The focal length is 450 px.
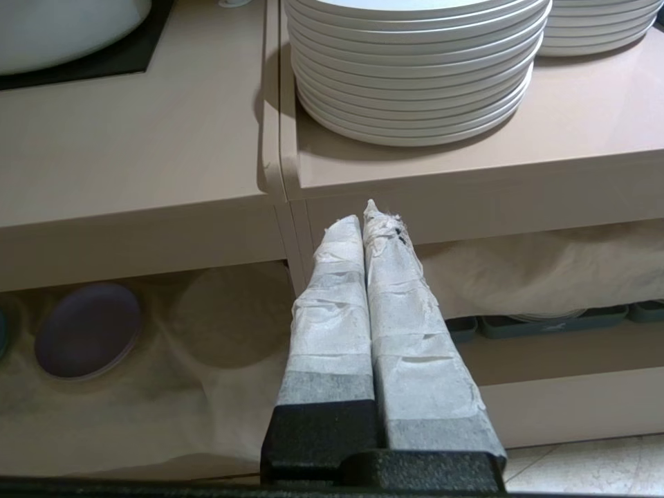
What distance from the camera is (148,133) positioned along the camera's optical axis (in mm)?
471

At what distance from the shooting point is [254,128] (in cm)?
45.8

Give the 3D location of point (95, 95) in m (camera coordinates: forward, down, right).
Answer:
(0.538, -0.189, -0.292)

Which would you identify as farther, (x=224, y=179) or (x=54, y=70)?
(x=54, y=70)

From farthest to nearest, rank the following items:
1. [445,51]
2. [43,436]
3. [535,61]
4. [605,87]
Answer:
1. [43,436]
2. [535,61]
3. [605,87]
4. [445,51]

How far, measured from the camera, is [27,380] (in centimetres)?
75.9

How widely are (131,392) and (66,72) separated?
0.508 meters

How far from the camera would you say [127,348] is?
29.95 inches

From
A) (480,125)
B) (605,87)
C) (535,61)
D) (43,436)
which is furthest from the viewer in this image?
(43,436)

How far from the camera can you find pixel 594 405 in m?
0.861

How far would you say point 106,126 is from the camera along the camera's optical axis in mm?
487

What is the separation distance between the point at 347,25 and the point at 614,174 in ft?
0.925

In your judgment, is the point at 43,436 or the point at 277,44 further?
the point at 43,436

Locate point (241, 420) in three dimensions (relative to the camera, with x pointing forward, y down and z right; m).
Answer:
(0.753, 0.296, -0.156)

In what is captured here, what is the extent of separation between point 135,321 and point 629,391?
92.2 centimetres

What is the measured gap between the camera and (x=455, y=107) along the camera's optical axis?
378 millimetres

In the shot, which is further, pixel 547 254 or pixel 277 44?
pixel 547 254

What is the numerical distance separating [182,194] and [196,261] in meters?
0.085

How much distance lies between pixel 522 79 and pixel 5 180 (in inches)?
20.23

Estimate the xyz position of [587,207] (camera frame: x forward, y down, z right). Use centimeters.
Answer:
(44.6, -4.2, 25.8)

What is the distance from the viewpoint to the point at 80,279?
0.462m

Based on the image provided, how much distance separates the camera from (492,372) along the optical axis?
0.772 meters

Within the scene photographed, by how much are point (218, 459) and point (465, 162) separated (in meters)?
0.681
